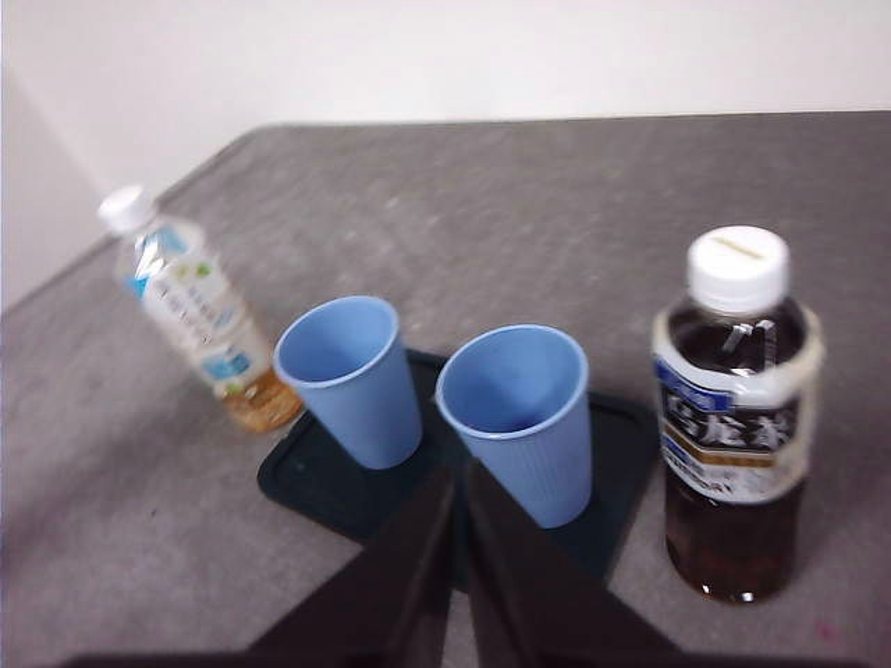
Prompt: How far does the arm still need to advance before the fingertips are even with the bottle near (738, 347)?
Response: 0.10 m

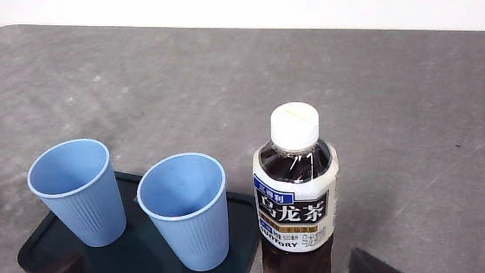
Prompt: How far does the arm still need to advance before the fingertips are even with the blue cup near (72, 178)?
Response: 0.30 m

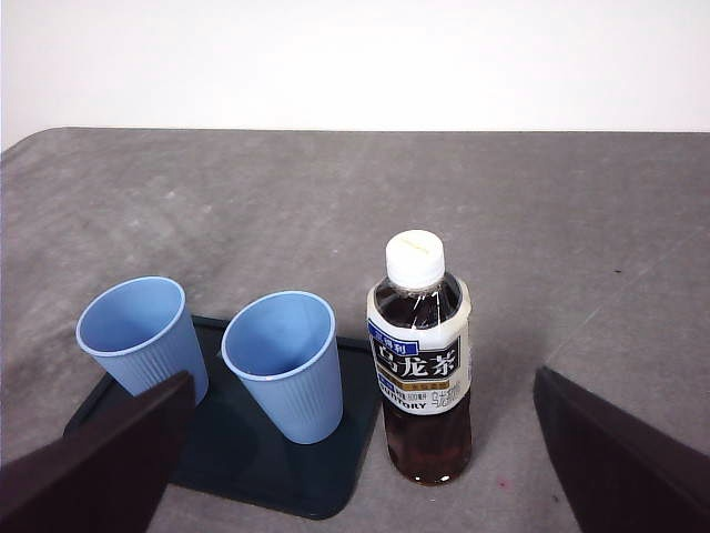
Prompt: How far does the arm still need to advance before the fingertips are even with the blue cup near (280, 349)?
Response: 0.26 m

